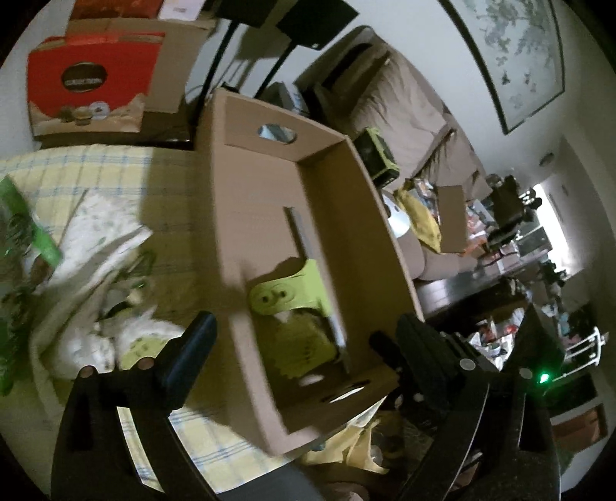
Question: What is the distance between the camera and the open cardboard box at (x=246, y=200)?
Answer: I'd estimate 29.8 cm.

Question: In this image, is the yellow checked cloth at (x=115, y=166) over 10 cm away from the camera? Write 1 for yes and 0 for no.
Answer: 1

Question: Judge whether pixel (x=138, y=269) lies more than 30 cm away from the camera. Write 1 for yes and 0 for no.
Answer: 0

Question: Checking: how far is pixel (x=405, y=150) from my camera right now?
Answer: It's roughly 91.2 cm from the lens.

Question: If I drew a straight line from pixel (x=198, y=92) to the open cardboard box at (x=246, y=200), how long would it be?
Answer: About 82.7 cm.

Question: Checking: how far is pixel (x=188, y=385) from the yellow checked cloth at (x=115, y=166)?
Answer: roughly 26.4 cm

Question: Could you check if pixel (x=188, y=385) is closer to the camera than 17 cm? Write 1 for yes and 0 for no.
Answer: 1

